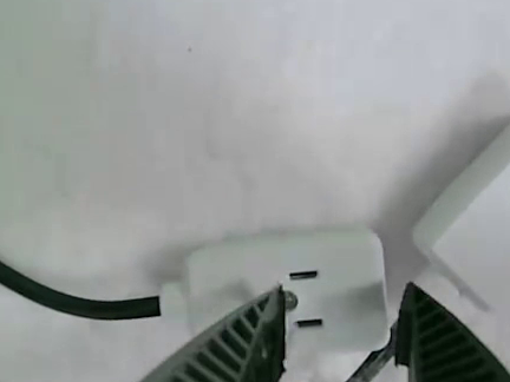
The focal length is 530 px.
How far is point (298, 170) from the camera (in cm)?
14.0
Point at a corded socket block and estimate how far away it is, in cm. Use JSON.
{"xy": [328, 269], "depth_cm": 12.5}
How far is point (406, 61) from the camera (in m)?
0.137
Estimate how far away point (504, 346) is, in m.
0.149
